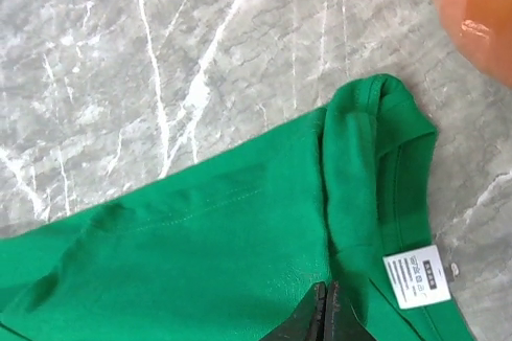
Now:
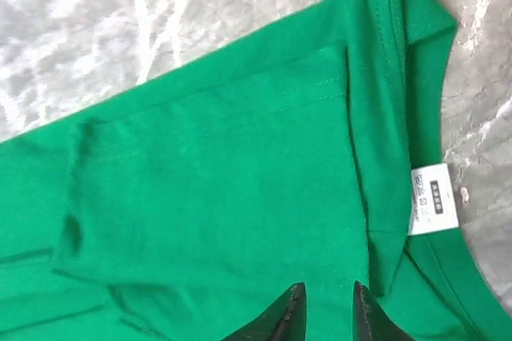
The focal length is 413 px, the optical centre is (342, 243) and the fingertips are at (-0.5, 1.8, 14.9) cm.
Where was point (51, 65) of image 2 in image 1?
[77, 164]
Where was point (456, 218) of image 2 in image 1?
[447, 290]
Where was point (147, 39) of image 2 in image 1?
[167, 141]
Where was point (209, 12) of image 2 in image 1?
[224, 118]
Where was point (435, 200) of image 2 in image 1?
[428, 277]
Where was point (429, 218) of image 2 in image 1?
[425, 292]
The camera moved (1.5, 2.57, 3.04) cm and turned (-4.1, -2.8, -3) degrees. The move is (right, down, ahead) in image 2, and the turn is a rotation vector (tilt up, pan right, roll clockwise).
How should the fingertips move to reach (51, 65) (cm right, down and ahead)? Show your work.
Same point in image 1: (77, 164)
Lens distortion: small
With the camera's turn undone = (77, 164) rotated by (4.1, 2.8, 3) degrees = (106, 123)
Disparity in y = 123 − 65 = 58 px
Pixels from centre = 123 − 243 = -120 px
Depth = (focal length × move down − pixels from centre × move ahead) ÷ disparity = (413 × 2.57 − (-120) × 3.04) ÷ 58 = (1061.41 − (-364.8)) ÷ 58 = 1426.21 ÷ 58 = 24.6 cm
Right of the camera ≈ -17.7 cm
Down from the camera ≈ -10.7 cm
Offset = (right, down, depth) − fingertips = (-17.7, -10.7, 24.6) − (-0.5, 1.8, 14.9) = (-17.2, -12.5, 9.7) cm
Would the fingertips close on that exact spot? no
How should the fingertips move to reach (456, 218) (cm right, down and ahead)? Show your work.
Same point in image 1: (447, 290)
Lens distortion: small
With the camera's turn undone = (447, 290) rotated by (4.1, 2.8, 3) degrees = (466, 267)
Disparity in y = 267 − 218 = 49 px
Pixels from centre = 267 − 243 = 24 px
Depth = (focal length × move down − pixels from centre × move ahead) ÷ disparity = (413 × 2.57 − 24 × 3.04) ÷ 49 = (1061.41 − 72.96) ÷ 49 = 988.45 ÷ 49 = 20.2 cm
Right of the camera = (x − centre x) × depth ÷ focal length = (456 − 342) × 20.2 ÷ 413 = 5.6 cm
Down from the camera = (y − centre y) × depth ÷ focal length = (218 − 243) × 20.2 ÷ 413 = -1.2 cm
Offset = (right, down, depth) − fingertips = (5.6, -1.2, 20.2) − (-0.5, 1.8, 14.9) = (6.1, -3.0, 5.3) cm
Would the fingertips close on that exact spot? no
